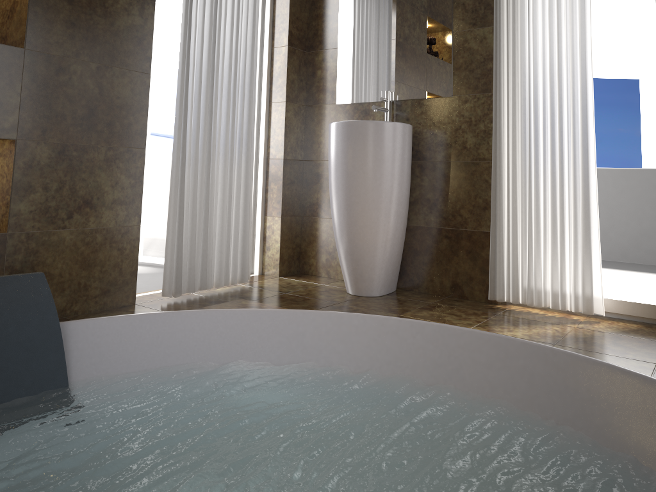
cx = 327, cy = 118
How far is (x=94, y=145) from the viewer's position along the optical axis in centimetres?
241

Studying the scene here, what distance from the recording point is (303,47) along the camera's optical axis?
143 inches

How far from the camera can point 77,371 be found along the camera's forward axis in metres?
1.37

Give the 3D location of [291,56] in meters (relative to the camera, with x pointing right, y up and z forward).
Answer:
(-0.23, 0.40, 3.53)

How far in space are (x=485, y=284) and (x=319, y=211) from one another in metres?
1.10

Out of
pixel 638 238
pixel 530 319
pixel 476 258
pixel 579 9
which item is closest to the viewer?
pixel 530 319

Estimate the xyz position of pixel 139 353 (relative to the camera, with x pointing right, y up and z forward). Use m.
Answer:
(-0.50, -0.62, 1.47)

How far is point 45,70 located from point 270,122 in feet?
4.94

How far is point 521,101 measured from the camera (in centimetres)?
275

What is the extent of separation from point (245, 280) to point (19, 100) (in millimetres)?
1477

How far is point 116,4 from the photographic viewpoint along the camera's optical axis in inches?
99.1

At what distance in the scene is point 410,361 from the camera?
1.48 meters

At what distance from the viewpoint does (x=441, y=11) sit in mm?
3109

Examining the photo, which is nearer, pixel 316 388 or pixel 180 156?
pixel 316 388

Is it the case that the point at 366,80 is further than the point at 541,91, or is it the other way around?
the point at 366,80

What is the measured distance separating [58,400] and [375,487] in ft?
2.41

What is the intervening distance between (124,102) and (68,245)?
66 centimetres

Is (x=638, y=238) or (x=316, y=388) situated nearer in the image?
(x=316, y=388)

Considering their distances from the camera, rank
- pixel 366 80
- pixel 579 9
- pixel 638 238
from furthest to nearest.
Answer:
1. pixel 638 238
2. pixel 366 80
3. pixel 579 9

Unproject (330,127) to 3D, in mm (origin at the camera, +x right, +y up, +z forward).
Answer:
(12, -46, 2992)

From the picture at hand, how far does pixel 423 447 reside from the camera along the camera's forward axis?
3.56ft

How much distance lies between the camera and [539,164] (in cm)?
269

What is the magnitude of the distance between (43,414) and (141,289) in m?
1.90
